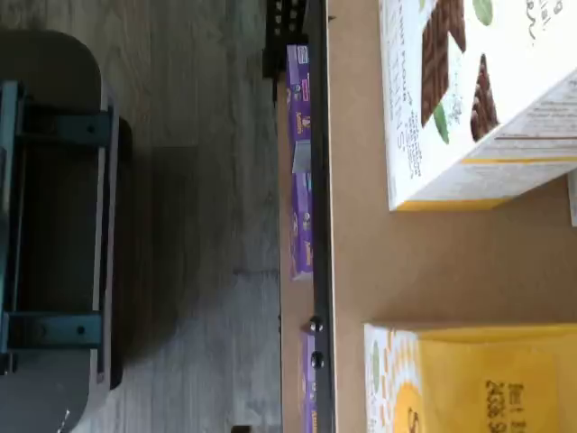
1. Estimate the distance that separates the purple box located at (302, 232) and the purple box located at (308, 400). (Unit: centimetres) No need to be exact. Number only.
22
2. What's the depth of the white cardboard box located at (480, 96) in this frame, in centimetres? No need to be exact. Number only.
16
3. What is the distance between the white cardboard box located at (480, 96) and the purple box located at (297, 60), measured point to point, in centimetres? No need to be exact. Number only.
65
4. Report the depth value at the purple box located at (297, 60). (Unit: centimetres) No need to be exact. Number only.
77
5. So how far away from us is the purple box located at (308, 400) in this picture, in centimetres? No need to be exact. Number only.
71
